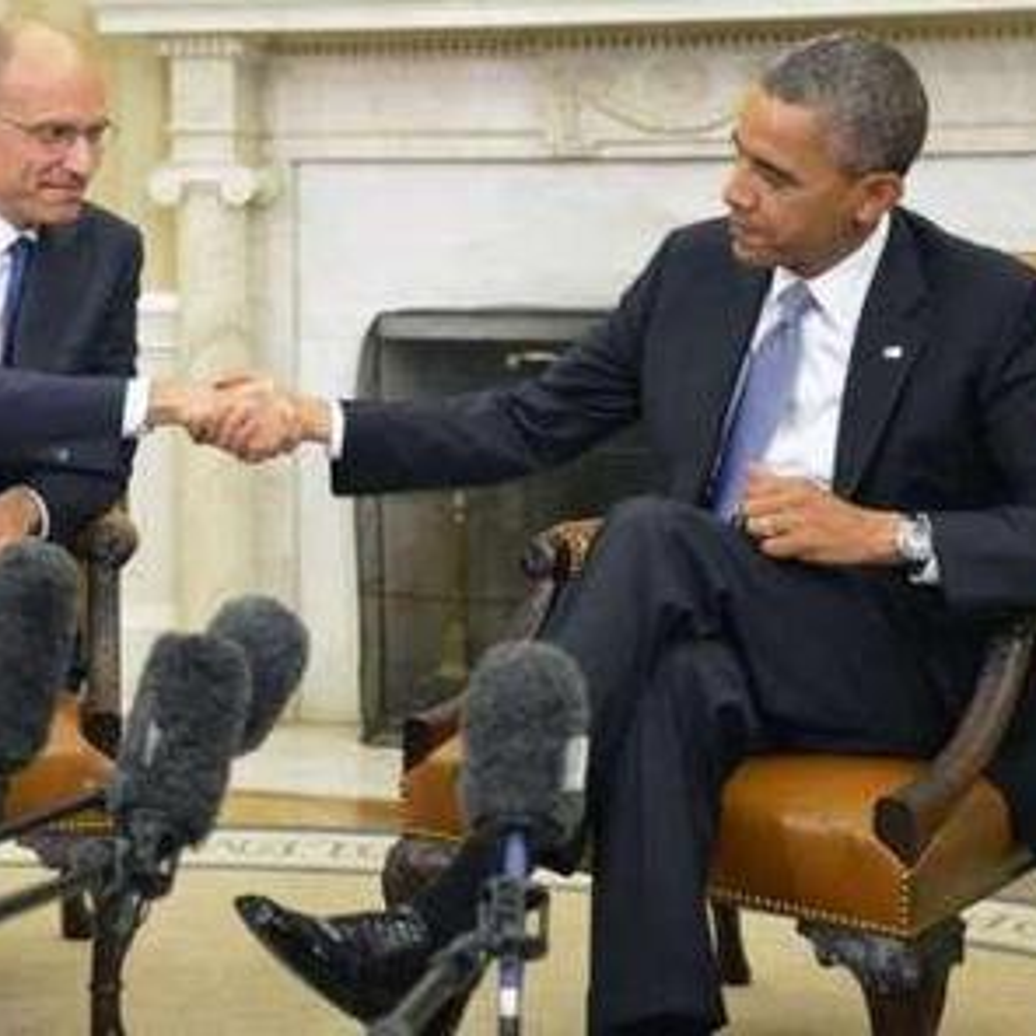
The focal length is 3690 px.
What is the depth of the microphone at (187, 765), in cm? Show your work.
Opposite edges: (214, 634), (132, 890)
Actual size parallel to the image plane ≈ 19.5 cm
Size in the image = sqrt((214 - 132)^2 + (890 - 634)^2) = 269 px
Distance from the camera = focal length * actual size / size in the image = 3690 * 19.5 / 269 = 267.5 cm
